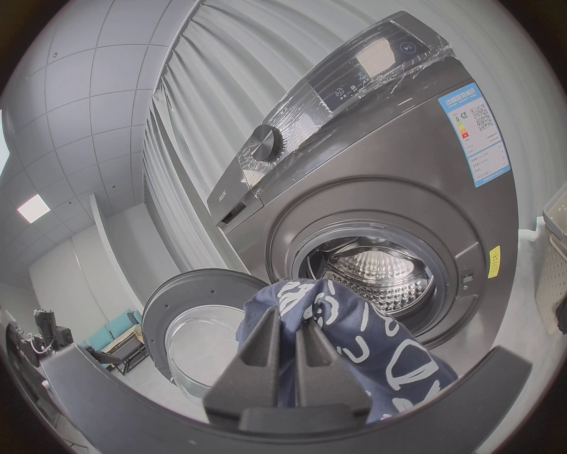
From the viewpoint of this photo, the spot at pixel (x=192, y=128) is 1055 mm away.
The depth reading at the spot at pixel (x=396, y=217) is 186 mm.
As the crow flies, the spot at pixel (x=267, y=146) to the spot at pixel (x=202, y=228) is 1285 mm.
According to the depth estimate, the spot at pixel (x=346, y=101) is 142 mm from the camera.
